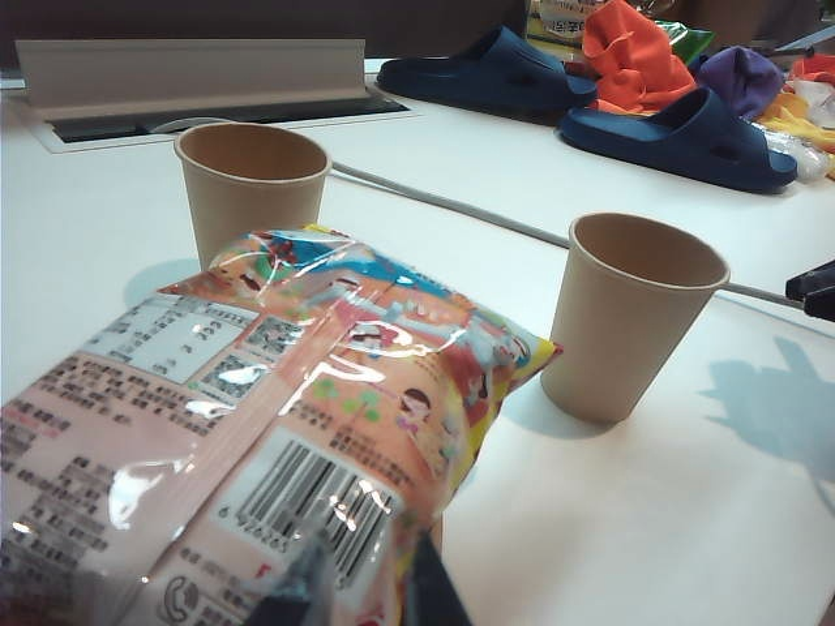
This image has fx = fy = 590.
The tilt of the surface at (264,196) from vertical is 13°.
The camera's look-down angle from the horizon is 35°.
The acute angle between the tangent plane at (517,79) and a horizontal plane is 80°.
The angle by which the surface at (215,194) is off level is 83°.
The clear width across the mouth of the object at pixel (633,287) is 70 millimeters.
